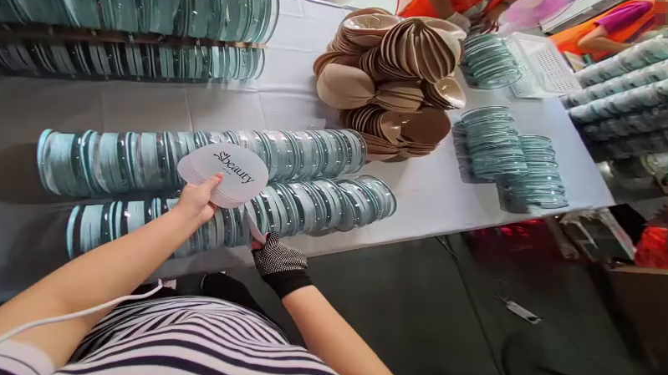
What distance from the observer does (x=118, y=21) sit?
40.1cm

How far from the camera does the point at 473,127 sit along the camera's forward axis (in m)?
1.15

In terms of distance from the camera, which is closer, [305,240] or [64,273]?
[64,273]

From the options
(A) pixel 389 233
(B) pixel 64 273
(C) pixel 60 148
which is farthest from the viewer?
(A) pixel 389 233

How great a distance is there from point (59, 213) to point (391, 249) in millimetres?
1761

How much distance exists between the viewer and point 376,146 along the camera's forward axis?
788 mm

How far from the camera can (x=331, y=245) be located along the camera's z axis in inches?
27.98

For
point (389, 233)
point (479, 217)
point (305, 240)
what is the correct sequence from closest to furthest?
point (305, 240) < point (389, 233) < point (479, 217)

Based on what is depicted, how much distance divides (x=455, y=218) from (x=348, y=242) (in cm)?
40.8

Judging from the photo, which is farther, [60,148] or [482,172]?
[482,172]

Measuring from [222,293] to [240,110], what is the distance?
1.04m

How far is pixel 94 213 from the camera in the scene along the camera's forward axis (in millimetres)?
362

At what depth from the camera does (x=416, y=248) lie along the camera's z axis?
1.97 metres

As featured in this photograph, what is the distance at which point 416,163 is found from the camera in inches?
39.15

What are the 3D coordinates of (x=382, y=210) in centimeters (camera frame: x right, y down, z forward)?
(10.8, 7.2, 68.7)

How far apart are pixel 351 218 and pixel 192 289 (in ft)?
3.15

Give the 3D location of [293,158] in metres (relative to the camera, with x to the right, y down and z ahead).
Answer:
(-0.097, -0.090, 0.612)

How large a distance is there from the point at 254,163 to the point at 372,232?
0.45 metres

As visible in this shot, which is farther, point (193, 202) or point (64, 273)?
point (193, 202)

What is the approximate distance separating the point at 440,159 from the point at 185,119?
2.839 feet

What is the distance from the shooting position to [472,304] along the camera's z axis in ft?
7.37

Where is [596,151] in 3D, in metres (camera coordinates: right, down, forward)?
(1.411, -0.276, 1.897)

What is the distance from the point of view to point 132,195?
48.9cm
